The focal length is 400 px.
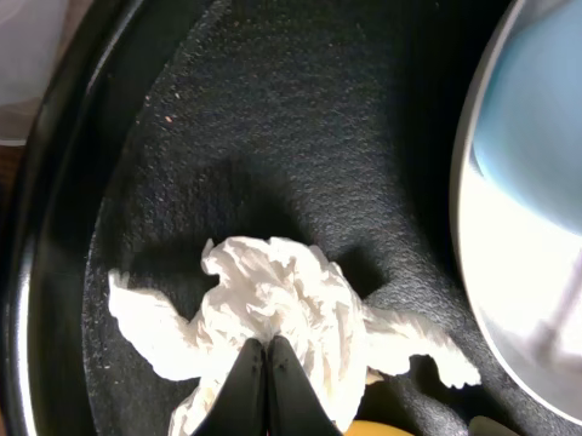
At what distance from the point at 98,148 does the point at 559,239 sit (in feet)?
0.48

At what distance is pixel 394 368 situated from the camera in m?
0.13

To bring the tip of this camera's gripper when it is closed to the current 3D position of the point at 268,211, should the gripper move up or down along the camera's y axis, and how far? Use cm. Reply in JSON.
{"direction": "up", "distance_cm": 3.6}

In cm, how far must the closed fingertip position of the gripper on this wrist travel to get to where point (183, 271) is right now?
4.2

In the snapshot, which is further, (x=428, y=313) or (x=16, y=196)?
(x=428, y=313)

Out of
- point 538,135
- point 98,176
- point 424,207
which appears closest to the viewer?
point 538,135

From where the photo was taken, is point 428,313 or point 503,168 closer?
point 503,168

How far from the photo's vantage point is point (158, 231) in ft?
0.38

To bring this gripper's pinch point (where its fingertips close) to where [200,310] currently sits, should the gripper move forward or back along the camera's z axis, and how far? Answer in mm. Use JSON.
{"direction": "forward", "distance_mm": 24}

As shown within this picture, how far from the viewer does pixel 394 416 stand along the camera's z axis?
0.15 meters

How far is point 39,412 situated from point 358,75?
5.32 inches

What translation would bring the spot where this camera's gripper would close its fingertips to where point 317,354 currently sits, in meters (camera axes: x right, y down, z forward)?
(0.013, 0.004, 0.015)

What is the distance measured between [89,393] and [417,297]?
0.12 m

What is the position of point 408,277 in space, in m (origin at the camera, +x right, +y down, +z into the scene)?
(0.039, 0.020, 0.133)

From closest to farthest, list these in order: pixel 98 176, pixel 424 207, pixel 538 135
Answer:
1. pixel 538 135
2. pixel 98 176
3. pixel 424 207

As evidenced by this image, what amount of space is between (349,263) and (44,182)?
9.0cm

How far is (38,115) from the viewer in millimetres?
92

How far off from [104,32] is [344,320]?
9.7 cm

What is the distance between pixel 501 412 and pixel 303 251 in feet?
0.35

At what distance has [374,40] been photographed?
112 millimetres

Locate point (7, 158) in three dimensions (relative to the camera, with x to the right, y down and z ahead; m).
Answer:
(-0.078, -0.017, 0.103)

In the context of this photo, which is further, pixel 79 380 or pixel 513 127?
pixel 79 380

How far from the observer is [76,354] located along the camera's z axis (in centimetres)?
12.2

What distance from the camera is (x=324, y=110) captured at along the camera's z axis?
0.12 metres

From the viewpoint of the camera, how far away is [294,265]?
117 mm

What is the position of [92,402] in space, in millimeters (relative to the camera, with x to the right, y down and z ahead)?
(-67, 63, 128)

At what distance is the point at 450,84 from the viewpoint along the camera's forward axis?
4.67 inches
